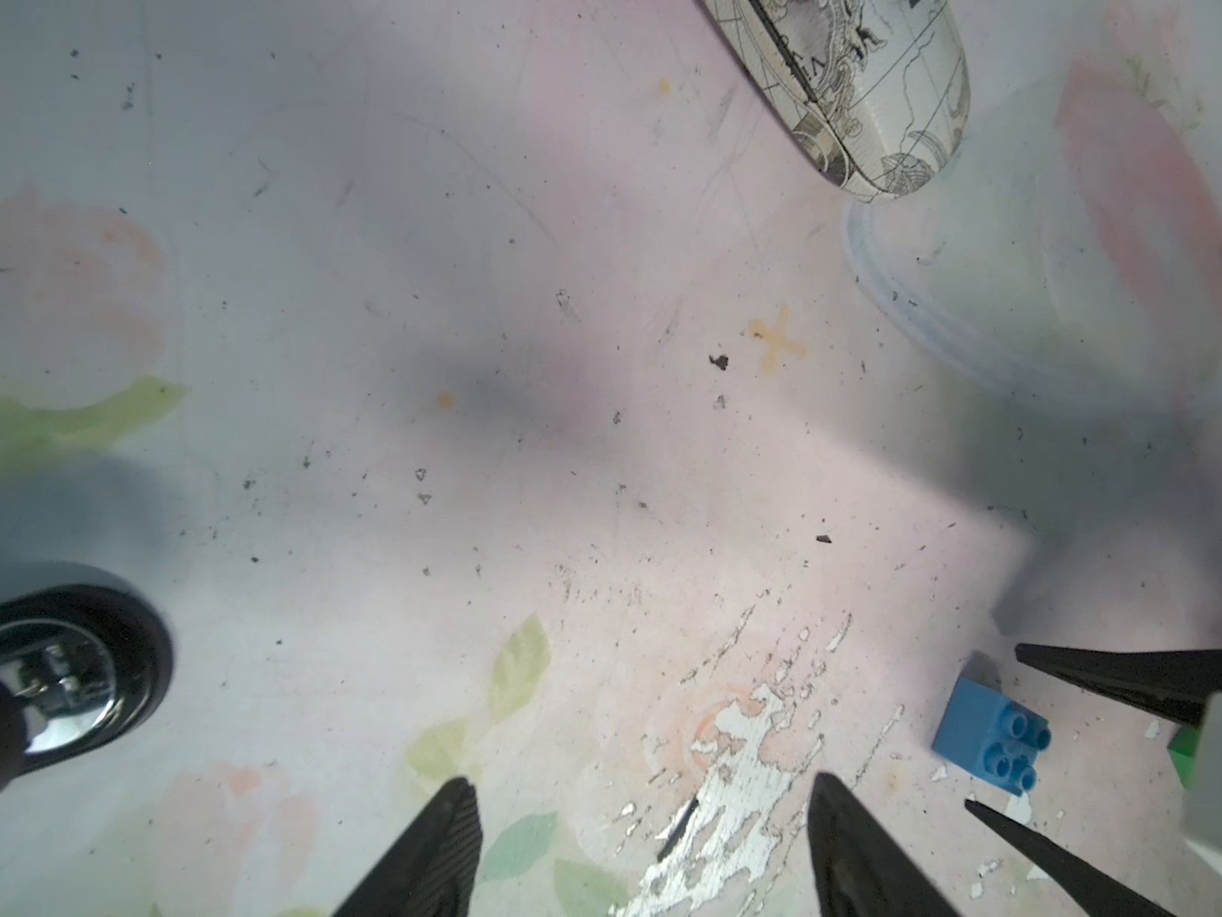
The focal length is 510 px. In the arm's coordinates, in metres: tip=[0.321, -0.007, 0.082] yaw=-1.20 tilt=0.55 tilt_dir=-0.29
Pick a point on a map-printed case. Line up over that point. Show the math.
Map-printed case: pixel (860, 86)
Going straight down, the gripper lands at: (562, 651)
Error right in the picture ≈ 0.081 m
Error up in the picture ≈ 0.157 m
Picture right, in the arm's axes = (cos(yaw), sin(yaw)) = (cos(-1.20), sin(-1.20)) = (0.362, -0.932)
Picture up, in the arm's axes = (-sin(yaw), cos(yaw)) = (0.932, 0.362)
Move = error right × picture right + error up × picture up = 0.081 × (0.362, -0.932) + 0.157 × (0.932, 0.362) = (0.176, -0.019) m
Target = tip + move = (0.321, -0.007) + (0.176, -0.019) = (0.497, -0.026) m
Length of the move = √(0.176² + (-0.019)²) = 0.177 m
Lined up before moving (within 0.02 m)? 0.177 ≥ 0.02, so no
